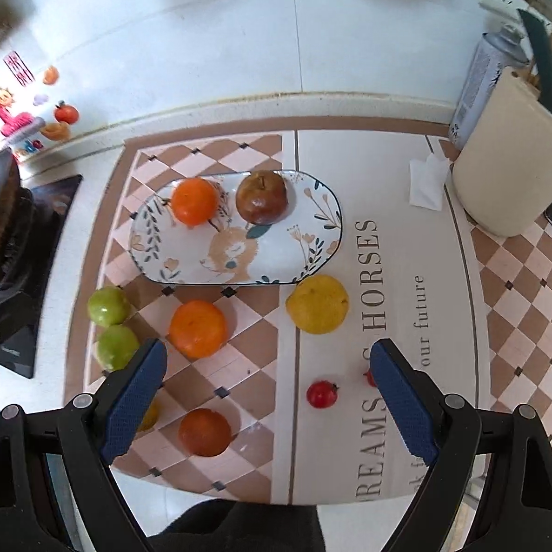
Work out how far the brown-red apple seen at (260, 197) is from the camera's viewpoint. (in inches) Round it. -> Approx. 13 in.
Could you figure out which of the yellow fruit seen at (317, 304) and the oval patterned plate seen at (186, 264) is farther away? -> The oval patterned plate.
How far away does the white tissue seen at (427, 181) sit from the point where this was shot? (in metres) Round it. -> Approx. 0.35 m.
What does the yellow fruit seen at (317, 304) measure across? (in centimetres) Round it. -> Approx. 6 cm.
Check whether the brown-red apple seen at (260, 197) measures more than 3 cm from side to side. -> Yes.
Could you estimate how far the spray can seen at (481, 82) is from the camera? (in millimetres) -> Approx. 259 mm.
